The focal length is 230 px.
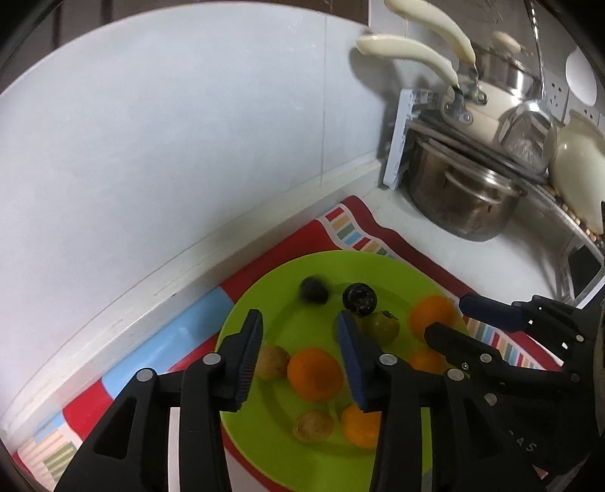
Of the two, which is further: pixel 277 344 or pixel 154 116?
pixel 277 344

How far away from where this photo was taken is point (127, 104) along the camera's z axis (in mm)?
84

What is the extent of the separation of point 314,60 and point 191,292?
235mm

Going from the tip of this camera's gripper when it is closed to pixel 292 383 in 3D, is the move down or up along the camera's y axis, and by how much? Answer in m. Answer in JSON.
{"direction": "down", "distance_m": 0.051}

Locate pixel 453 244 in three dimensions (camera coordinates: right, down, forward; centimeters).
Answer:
(21.2, -1.6, 27.2)

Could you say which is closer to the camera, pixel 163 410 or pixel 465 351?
pixel 163 410

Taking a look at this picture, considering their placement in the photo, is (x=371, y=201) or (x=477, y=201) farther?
(x=371, y=201)

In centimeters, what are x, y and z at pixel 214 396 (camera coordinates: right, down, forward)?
(-2.9, 4.7, 6.4)

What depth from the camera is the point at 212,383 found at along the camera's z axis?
0.227ft

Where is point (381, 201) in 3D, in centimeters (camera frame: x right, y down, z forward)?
(12.2, -8.3, 32.8)

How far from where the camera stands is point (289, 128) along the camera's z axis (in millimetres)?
186

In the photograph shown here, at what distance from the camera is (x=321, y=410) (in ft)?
0.488

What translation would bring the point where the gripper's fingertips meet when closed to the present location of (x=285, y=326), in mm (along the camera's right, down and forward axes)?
(-12, 25, 64)

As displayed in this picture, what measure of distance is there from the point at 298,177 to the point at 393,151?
158mm

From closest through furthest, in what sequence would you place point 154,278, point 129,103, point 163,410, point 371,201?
point 163,410, point 129,103, point 154,278, point 371,201

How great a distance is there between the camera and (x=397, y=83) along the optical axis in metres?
0.253

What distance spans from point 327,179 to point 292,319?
0.169 meters

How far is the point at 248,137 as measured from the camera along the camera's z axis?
16.4 centimetres

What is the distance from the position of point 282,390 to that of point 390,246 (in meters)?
0.195

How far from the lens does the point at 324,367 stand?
0.451 feet

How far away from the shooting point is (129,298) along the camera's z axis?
0.503 feet

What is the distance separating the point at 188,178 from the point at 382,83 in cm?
27.1

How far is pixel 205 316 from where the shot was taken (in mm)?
191

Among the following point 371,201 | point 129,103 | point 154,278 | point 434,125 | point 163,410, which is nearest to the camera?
point 163,410

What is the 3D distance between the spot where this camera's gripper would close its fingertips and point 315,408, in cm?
8.4

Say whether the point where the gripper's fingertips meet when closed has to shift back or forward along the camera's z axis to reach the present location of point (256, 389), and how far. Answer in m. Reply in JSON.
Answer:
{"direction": "forward", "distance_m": 0.022}

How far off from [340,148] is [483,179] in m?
0.180
